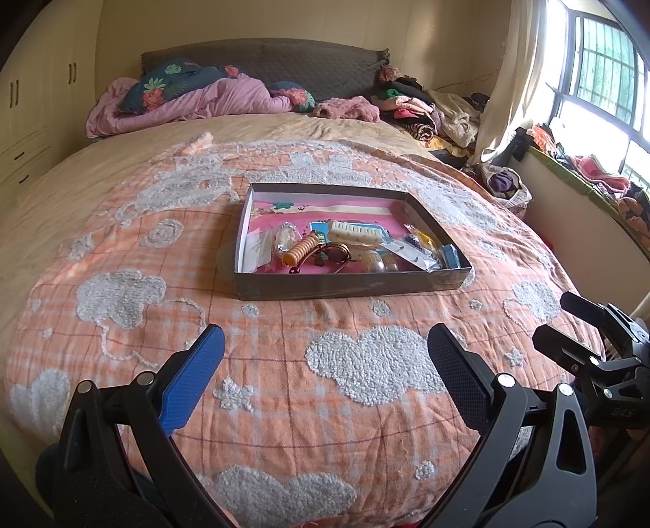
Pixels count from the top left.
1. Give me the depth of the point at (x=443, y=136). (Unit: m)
The estimated depth of the point at (x=443, y=136) from the camera is 1.548 meters.
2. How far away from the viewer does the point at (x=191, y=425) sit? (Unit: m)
From the viewpoint of this photo, the point at (x=191, y=425) is 0.155 meters away.
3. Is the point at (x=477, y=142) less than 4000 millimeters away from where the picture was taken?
yes
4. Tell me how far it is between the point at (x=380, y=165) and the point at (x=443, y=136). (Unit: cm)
Measured point to point, the point at (x=380, y=165) and the point at (x=443, y=136) are 126.0 centimeters apart.
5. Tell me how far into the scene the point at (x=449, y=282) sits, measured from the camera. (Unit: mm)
The point at (x=449, y=282) is at a depth of 311 millimeters.
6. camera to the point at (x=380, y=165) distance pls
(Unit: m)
Looking through the camera, the point at (x=380, y=165) is about 0.716 meters away.
